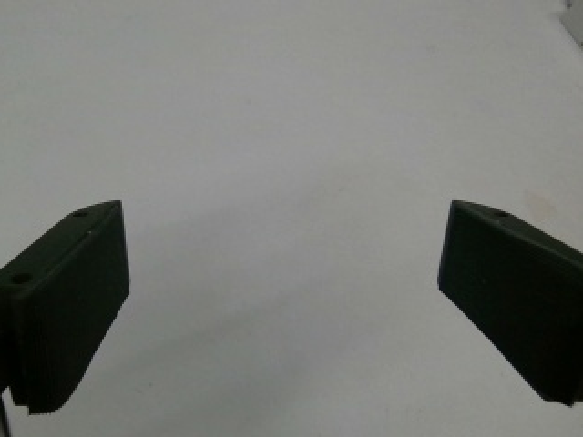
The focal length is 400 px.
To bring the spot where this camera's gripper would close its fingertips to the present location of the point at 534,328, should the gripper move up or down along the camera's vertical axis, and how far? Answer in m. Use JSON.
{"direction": "down", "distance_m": 0.020}

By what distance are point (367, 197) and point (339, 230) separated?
30 millimetres

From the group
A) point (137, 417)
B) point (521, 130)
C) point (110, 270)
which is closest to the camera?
point (110, 270)

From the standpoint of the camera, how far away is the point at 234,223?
0.210 m

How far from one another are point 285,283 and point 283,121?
0.351 ft

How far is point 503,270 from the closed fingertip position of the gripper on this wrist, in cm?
5.1

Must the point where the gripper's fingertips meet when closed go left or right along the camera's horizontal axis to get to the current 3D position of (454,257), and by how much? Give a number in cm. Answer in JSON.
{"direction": "right", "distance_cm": 4.0}

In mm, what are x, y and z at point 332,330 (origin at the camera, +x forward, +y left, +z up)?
(195, -20, -55)

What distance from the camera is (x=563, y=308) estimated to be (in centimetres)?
7.7

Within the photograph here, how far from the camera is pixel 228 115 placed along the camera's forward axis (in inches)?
9.56

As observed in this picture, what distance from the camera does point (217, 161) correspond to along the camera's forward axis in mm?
225

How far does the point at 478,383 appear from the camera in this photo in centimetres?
20.1

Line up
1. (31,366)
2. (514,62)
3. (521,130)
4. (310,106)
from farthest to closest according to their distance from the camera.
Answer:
(514,62) > (521,130) > (310,106) > (31,366)

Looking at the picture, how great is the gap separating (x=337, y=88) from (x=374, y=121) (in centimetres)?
3.5

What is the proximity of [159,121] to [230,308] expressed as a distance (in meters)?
0.119

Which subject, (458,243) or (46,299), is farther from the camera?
(458,243)

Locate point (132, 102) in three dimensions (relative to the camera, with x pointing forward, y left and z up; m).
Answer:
(0.230, 0.096, 0.070)

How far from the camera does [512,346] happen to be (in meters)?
0.089

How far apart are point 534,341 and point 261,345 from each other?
12.3 cm

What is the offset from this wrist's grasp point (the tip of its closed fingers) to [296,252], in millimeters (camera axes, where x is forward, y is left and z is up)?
(98, -1, -16)

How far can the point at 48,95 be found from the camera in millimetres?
219

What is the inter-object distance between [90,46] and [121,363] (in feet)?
0.650

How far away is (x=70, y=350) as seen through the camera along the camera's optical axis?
0.233 feet

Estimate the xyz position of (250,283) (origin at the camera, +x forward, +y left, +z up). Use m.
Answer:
(0.196, 0.021, -0.032)

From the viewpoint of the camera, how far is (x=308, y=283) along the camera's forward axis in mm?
204

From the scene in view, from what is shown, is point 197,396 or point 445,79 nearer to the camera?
point 197,396

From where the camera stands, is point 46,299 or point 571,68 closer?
point 46,299
